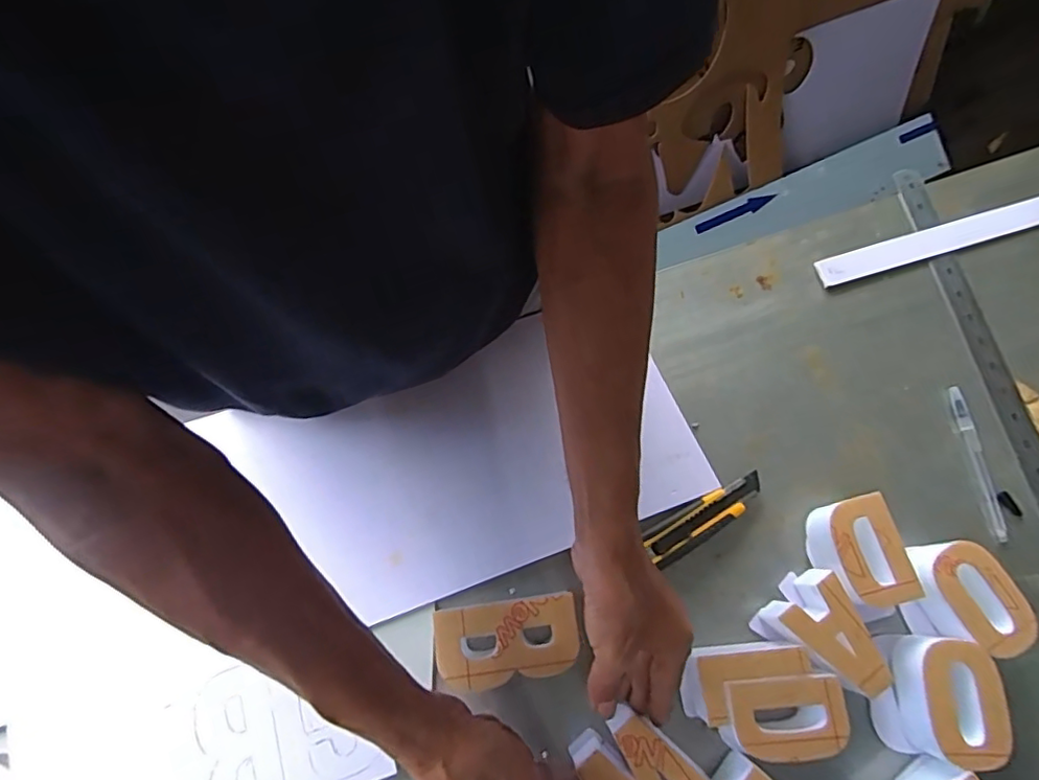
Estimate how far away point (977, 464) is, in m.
0.521
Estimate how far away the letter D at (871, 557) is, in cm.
48.1
